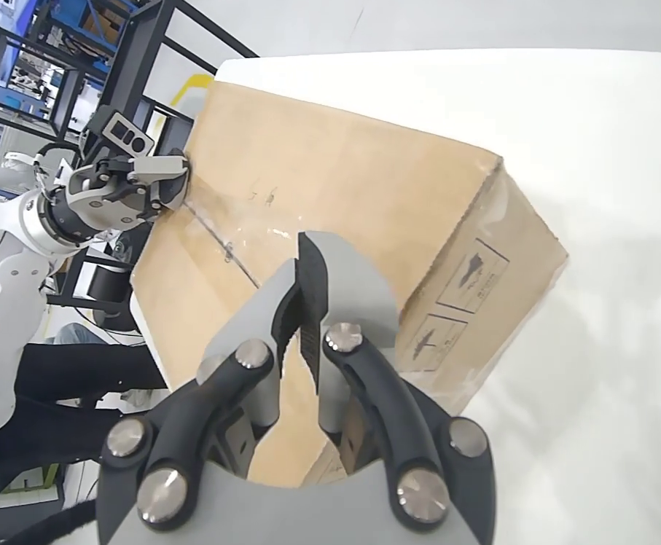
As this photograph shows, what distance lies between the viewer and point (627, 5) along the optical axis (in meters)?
0.73

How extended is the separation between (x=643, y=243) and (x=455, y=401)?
0.538 feet

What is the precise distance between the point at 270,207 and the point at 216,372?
0.543 feet

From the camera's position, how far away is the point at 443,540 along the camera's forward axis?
55mm

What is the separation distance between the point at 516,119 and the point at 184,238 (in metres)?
0.31

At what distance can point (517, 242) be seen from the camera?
0.19 meters

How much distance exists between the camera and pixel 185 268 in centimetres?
29.4

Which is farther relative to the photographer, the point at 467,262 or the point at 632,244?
the point at 632,244

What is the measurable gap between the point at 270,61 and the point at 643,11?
86.1 cm

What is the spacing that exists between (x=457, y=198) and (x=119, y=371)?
3.745ft

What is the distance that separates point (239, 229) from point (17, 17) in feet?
12.66

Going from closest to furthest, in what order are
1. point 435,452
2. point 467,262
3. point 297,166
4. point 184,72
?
1. point 435,452
2. point 467,262
3. point 297,166
4. point 184,72

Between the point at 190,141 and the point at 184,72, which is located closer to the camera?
the point at 190,141

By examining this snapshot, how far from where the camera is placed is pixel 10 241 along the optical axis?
34.9 cm

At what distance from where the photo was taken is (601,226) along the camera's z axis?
9.54 inches

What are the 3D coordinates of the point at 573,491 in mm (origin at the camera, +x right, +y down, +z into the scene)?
(157, 143, 238)

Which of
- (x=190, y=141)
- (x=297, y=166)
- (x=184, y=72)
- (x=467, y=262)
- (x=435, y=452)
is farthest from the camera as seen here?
(x=184, y=72)

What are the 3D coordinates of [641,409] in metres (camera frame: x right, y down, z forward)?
(0.188, 0.084, 0.219)

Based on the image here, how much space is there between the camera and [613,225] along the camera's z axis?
23.7 cm

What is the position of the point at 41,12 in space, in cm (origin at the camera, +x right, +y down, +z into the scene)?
(-232.9, -207.6, 235.7)

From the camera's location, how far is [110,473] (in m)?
0.06

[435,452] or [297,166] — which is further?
[297,166]

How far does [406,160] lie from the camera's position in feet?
0.55
